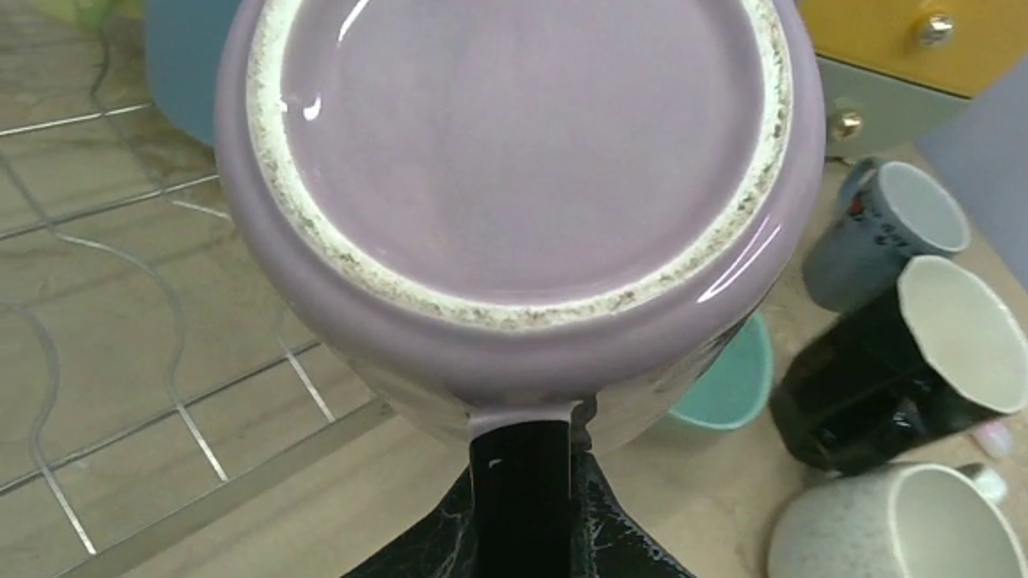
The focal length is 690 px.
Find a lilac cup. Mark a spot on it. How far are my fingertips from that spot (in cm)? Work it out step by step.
Where the fingertips would meet: at (537, 469), depth: about 14.8 cm
Lilac cup: at (523, 117), depth: about 8.9 cm
Ahead = object depth - fingertip depth = 8.9 - 14.8 = -5.9 cm
Right of the fingertips: about 0.1 cm
Down from the fingertips: about -5.5 cm
Straight-line distance = sqrt(ahead^2 + right^2 + down^2) = sqrt((-5.9)^2 + 0.1^2 + (-5.5)^2) = 8.1 cm
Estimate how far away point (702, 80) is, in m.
0.092
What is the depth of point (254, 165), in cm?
8.4
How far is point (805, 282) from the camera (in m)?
0.469
